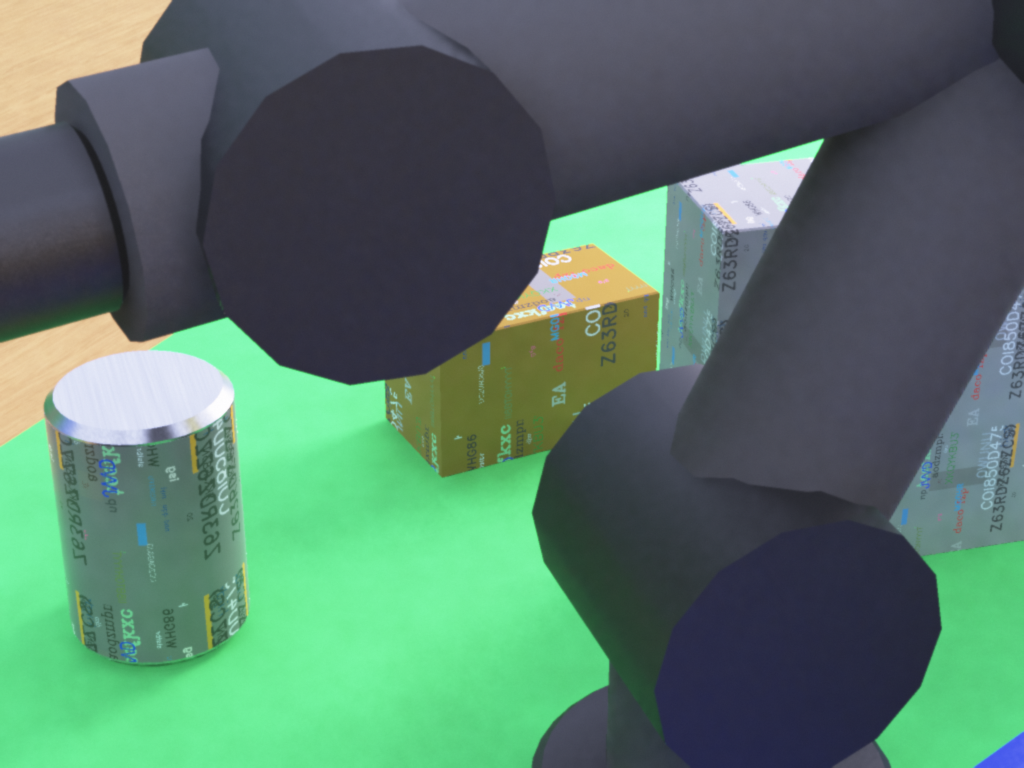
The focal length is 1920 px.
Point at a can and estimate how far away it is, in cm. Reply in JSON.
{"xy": [149, 506], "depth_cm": 73.9}
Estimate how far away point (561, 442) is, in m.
0.65
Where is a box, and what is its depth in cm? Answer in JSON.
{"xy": [532, 366], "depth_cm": 90.6}
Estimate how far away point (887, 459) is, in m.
0.58
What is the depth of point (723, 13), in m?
0.52
